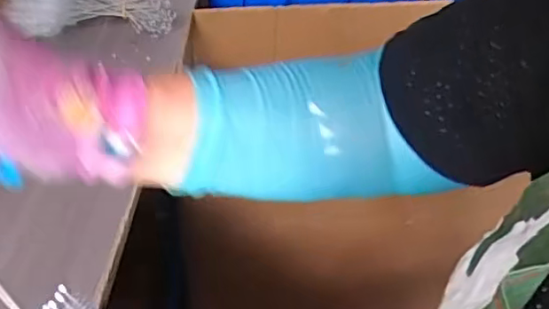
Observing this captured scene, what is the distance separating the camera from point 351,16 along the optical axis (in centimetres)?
82.6

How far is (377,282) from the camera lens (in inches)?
31.70

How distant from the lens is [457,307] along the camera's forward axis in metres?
0.26

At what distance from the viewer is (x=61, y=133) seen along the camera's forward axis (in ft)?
0.83

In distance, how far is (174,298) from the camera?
792mm

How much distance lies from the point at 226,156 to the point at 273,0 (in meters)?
0.77

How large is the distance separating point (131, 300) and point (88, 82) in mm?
572

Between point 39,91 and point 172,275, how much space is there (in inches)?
22.14

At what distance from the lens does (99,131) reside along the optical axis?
0.858 ft

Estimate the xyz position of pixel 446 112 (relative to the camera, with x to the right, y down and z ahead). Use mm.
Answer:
(89, -23, 306)

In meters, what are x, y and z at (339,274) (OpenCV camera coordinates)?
(0.084, 0.157, 0.800)

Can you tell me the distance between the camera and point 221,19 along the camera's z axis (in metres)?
0.82

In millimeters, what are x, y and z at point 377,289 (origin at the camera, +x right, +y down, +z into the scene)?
(136, 177, 811)

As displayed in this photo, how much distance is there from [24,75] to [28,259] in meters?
0.26

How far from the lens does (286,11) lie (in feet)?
2.67

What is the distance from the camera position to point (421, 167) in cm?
34.7

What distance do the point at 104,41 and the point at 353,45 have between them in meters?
0.36

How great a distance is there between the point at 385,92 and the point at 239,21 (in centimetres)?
51.6
